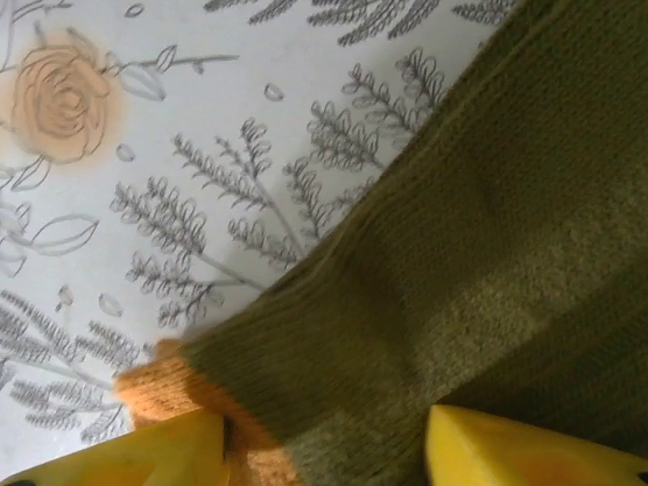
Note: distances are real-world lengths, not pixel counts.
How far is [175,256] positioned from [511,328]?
7.2 cm

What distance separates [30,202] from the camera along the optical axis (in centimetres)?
11.2

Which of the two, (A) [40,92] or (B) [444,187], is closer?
(B) [444,187]

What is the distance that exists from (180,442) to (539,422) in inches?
2.53

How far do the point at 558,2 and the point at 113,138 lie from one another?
9.1 cm

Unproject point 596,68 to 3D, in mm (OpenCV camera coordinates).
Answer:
(43, -28, 71)

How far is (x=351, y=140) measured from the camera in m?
0.088

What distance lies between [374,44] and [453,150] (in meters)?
0.026

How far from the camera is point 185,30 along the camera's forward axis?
9.5cm

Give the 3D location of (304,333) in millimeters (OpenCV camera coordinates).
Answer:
(-4, 17, 84)

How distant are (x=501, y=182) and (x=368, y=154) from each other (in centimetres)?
2.5

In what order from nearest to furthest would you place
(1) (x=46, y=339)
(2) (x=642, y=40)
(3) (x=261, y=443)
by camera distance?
(2) (x=642, y=40) < (3) (x=261, y=443) < (1) (x=46, y=339)

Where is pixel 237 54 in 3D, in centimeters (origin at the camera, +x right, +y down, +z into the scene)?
(-1.7, -3.8, 9.2)

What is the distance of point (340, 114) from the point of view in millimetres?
88

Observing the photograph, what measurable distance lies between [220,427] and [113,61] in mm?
80

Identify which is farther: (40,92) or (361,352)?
(40,92)

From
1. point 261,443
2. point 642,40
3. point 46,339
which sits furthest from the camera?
point 46,339

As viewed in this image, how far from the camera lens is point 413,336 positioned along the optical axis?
8.5cm

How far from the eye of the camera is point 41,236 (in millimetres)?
113

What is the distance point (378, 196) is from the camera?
8.2 cm

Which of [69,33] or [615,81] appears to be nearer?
[615,81]

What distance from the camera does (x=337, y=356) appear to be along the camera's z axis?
8.5 centimetres

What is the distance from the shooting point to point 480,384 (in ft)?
0.273
